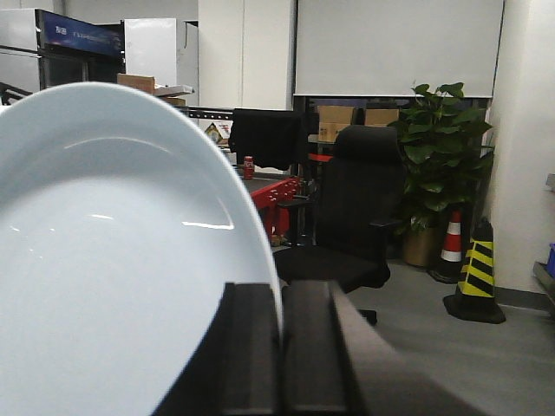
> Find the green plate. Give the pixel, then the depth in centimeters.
I'd need a view that shows the green plate, and this one doesn't.
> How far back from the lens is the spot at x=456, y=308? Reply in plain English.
That's 242.3 cm.
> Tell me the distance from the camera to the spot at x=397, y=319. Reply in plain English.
Roughly 231.8 cm.
